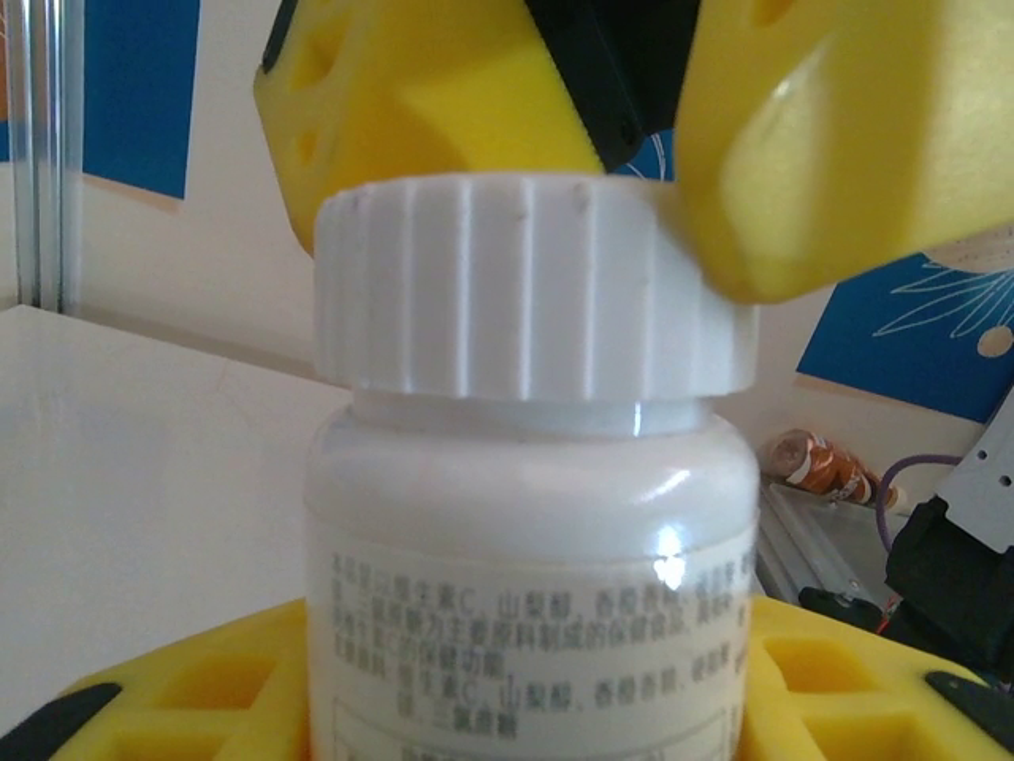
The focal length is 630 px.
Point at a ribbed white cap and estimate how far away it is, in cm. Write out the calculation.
Pixel: (523, 286)
Edge pixels: (533, 403), (538, 175)
Size in pixels = √((538 - 533)² + (403 - 175)²) = 228 px
True size ≈ 1.7 cm
Depth = focal length · true size / size in pixels = 630 · 1.7 / 228 = 4.7 cm
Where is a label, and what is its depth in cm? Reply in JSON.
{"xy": [539, 627], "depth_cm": 4.8}
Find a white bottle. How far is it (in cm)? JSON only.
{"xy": [523, 539], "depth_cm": 4.7}
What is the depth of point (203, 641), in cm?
7.0
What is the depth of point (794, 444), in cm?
66.3
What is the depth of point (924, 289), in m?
0.63
